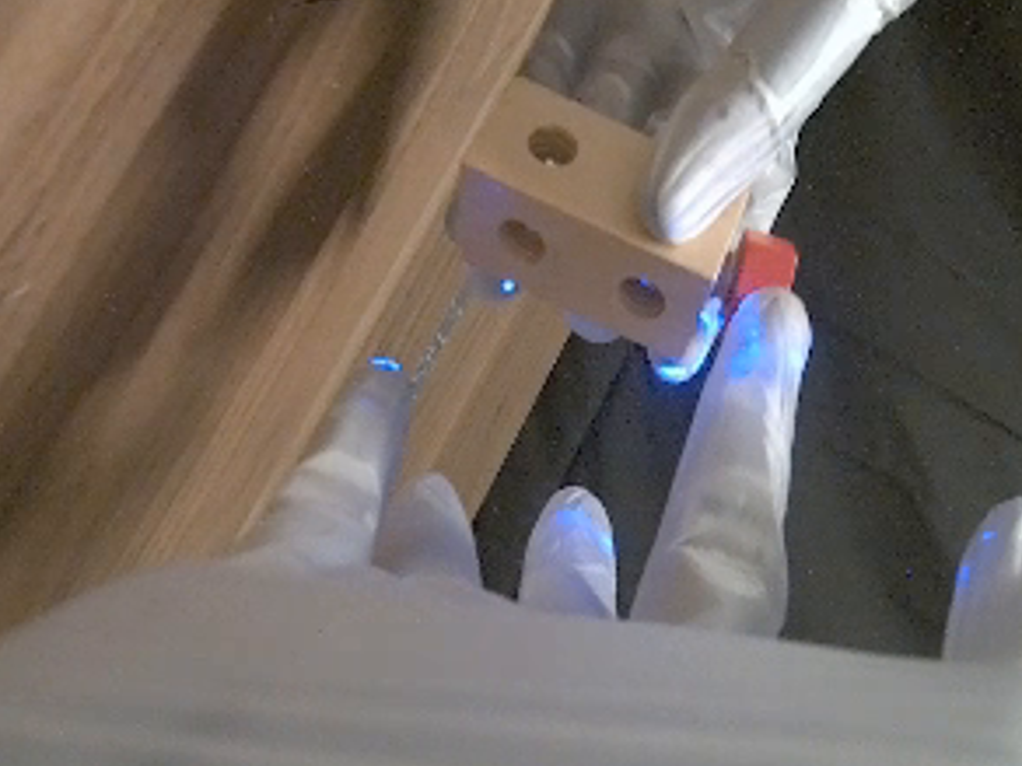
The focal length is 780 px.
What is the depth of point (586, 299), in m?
0.17
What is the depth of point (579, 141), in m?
0.16
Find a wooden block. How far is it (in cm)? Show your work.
Location: (547, 229)
Endpoints: (467, 154), (714, 278)
Size in the image = √((714 − 467)² + (278 − 154)²) = 276 px
Actual size ≈ 5.5 cm
Depth = focal length × actual size / size in the image = 780 × 5.5 / 276 = 15.5 cm
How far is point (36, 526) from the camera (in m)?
0.21
